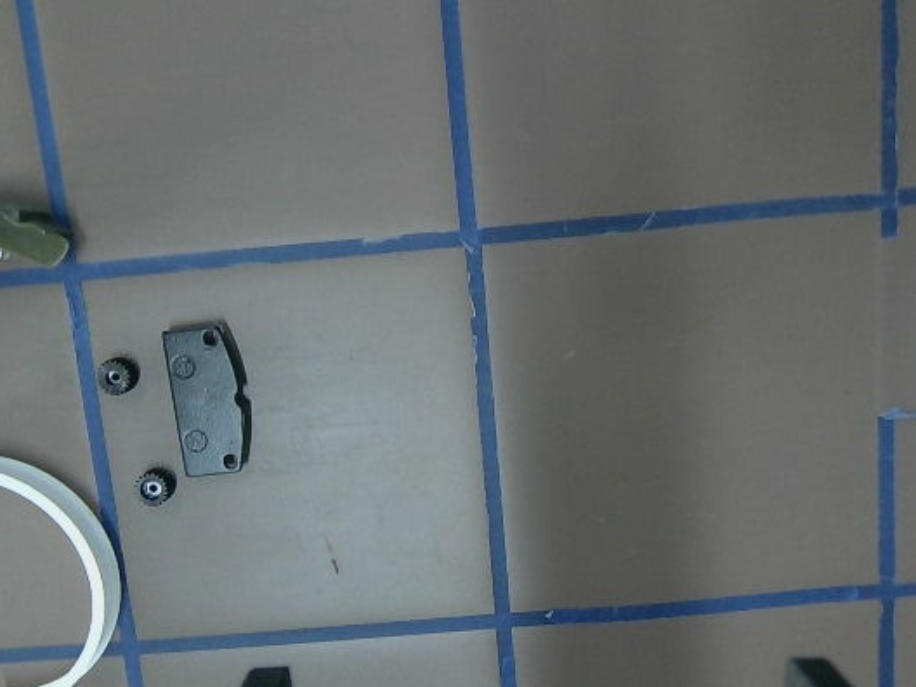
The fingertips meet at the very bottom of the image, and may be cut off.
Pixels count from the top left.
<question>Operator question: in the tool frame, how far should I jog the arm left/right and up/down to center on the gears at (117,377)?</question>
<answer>0.226 metres to the left, 0.029 metres up.</answer>
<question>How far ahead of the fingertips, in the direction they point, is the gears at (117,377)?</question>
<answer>Approximately 0.326 metres.</answer>
